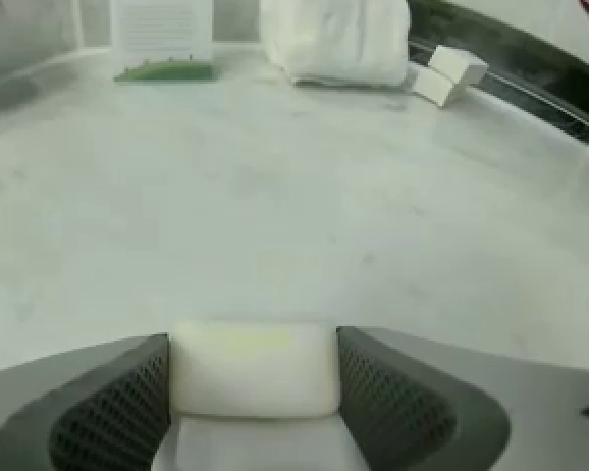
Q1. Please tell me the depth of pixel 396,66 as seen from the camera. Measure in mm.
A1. 275

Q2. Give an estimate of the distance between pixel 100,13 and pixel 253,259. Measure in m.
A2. 0.320

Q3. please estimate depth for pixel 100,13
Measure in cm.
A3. 23.3

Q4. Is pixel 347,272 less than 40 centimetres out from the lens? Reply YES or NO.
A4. YES

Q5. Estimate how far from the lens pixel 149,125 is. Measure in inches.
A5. 7.7

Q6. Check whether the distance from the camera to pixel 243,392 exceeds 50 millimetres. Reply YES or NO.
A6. YES

